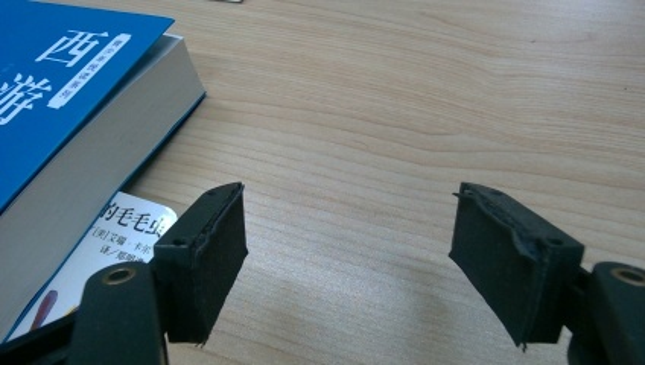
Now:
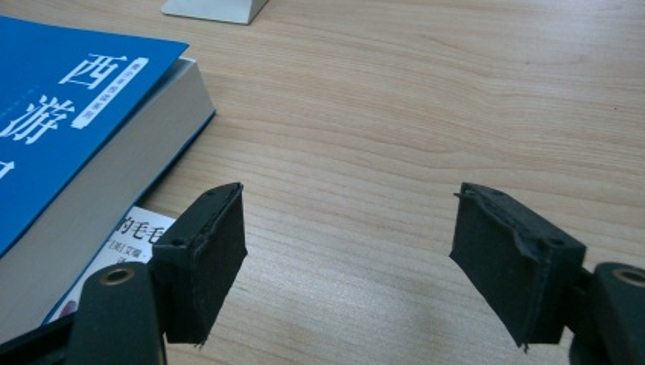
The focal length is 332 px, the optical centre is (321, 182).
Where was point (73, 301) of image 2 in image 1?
[55, 291]
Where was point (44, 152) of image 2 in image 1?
[18, 134]
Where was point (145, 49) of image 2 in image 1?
[128, 25]
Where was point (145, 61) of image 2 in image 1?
[127, 37]
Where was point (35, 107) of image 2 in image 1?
[10, 86]
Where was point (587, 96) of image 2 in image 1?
[596, 76]
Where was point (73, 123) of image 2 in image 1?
[50, 103]
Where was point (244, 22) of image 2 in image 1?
[236, 1]
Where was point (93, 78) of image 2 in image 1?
[72, 55]
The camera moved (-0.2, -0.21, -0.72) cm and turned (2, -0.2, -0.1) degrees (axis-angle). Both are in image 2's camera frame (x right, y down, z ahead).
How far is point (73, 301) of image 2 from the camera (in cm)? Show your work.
Match in image 1: (55, 291)
Lens distortion: small
With the camera's turn undone = (55, 291) rotated by (-2, 0.2, 0.1) degrees = (53, 303)
Disparity in x = 53 − 73 = -20 px
Pixels from centre = 53 − 321 = -268 px
Depth = (focal length × move right − pixels from centre × move ahead) ÷ disparity = (332 × (-0.2) − (-268) × (-0.72)) ÷ (-20) = (-66.4 − 192.96) ÷ (-20) = -259.36 ÷ (-20) = 13.0 cm
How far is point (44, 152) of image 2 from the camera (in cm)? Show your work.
Match in image 1: (18, 134)
Lens distortion: small
With the camera's turn undone = (18, 134) rotated by (-2, 0.2, 0.1) degrees = (22, 145)
Disparity in x = 22 − 44 = -22 px
Pixels from centre = 22 − 321 = -299 px
Depth = (focal length × move right − pixels from centre × move ahead) ÷ disparity = (332 × (-0.2) − (-299) × (-0.72)) ÷ (-22) = (-66.4 − 215.28) ÷ (-22) = -281.68 ÷ (-22) = 12.8 cm
